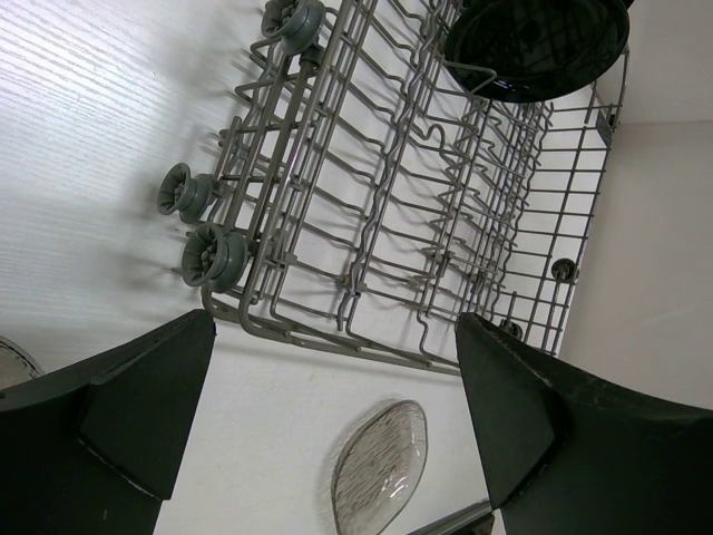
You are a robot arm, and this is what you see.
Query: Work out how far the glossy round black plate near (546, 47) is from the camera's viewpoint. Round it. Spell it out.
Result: Thirty-seven centimetres.
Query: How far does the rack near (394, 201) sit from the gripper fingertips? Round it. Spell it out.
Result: Twenty-seven centimetres.
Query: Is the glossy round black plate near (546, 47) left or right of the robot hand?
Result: Right.
